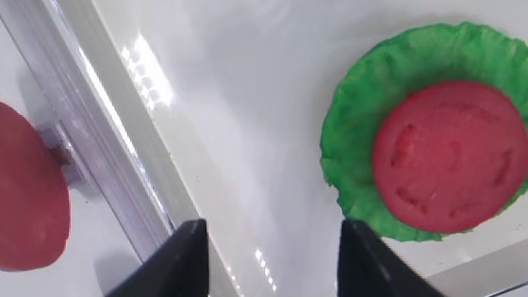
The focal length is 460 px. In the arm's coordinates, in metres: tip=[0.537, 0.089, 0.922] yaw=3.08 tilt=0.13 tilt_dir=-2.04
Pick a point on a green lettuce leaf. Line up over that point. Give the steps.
Green lettuce leaf: at (431, 54)
Going straight down, the gripper lands at: (258, 120)
Error right in the image ≈ 0.085 m
Error up in the image ≈ 0.037 m
Image right, in the arm's axes = (cos(yaw), sin(yaw)) = (cos(3.08), sin(3.08)) = (-0.998, 0.062)
Image up, in the arm's axes = (-sin(yaw), cos(yaw)) = (-0.062, -0.998)
Move = error right × image right + error up × image up = 0.085 × (-0.998, 0.062) + 0.037 × (-0.062, -0.998) = (-0.087, -0.032) m
Target = tip + move = (0.537, 0.089) + (-0.087, -0.032) = (0.450, 0.057) m
Length of the move = √((-0.087)² + (-0.032)²) = 0.093 m
Lined up before the move (within 0.02 m)? 0.093 ≥ 0.02, so no
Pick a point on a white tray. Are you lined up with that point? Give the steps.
White tray: at (234, 25)
Going straight down, the gripper lands at: (258, 120)
Error right in the image ≈ -0.011 m
Error up in the image ≈ 0.051 m
Image right, in the arm's axes = (cos(yaw), sin(yaw)) = (cos(3.08), sin(3.08)) = (-0.998, 0.062)
Image up, in the arm's axes = (-sin(yaw), cos(yaw)) = (-0.062, -0.998)
Move = error right × image right + error up × image up = -0.011 × (-0.998, 0.062) + 0.051 × (-0.062, -0.998) = (0.008, -0.052) m
Target = tip + move = (0.537, 0.089) + (0.008, -0.052) = (0.545, 0.037) m
Length of the move = √(0.008² + (-0.052)²) = 0.053 m
Lined up (within 0.02 m)? 0.053 ≥ 0.02, so no
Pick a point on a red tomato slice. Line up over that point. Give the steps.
Red tomato slice: at (452, 155)
Going straight down, the gripper lands at: (258, 120)
Error right in the image ≈ 0.096 m
Error up in the image ≈ -0.013 m
Image right, in the arm's axes = (cos(yaw), sin(yaw)) = (cos(3.08), sin(3.08)) = (-0.998, 0.062)
Image up, in the arm's axes = (-sin(yaw), cos(yaw)) = (-0.062, -0.998)
Move = error right × image right + error up × image up = 0.096 × (-0.998, 0.062) + (-0.013) × (-0.062, -0.998) = (-0.095, 0.019) m
Target = tip + move = (0.537, 0.089) + (-0.095, 0.019) = (0.442, 0.108) m
Length of the move = √((-0.095)² + 0.019²) = 0.097 m
Lined up before the move (within 0.02 m)? 0.097 ≥ 0.02, so no
